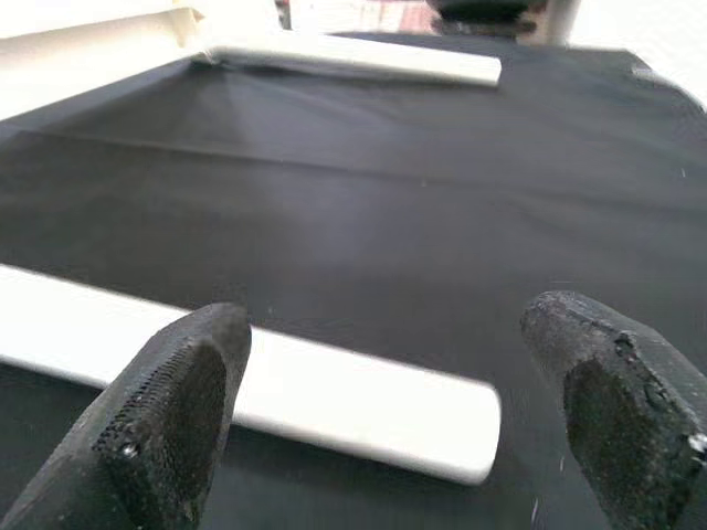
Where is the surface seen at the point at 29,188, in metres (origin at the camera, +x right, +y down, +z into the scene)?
(-0.240, -0.054, 0.330)

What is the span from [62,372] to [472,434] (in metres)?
0.15

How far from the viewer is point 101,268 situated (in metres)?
0.25

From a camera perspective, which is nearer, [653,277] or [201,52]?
[653,277]

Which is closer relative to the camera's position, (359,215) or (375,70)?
(359,215)

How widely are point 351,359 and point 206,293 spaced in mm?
103

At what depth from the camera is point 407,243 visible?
28.3 cm

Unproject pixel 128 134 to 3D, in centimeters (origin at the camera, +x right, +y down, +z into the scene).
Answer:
(-21.1, -11.9, 41.9)

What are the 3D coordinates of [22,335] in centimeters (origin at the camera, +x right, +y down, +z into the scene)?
(-13.3, 3.0, 18.0)

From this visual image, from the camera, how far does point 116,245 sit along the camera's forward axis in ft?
0.89

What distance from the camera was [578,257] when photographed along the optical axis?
279 millimetres

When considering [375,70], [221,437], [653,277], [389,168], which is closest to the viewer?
[221,437]

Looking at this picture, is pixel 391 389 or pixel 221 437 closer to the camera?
pixel 221 437

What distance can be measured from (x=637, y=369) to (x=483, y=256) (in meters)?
0.21

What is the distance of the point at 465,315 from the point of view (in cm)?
23.0

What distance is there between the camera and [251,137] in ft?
1.39

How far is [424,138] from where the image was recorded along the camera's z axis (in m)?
0.44

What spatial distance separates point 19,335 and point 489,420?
18.4 cm

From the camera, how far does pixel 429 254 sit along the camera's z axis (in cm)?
27.3

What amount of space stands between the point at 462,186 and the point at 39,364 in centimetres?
29.7

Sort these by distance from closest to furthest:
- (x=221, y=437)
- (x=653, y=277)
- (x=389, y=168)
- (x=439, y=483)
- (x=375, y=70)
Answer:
(x=221, y=437) → (x=439, y=483) → (x=653, y=277) → (x=389, y=168) → (x=375, y=70)

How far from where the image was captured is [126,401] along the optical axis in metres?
0.06

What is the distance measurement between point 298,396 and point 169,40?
565 mm
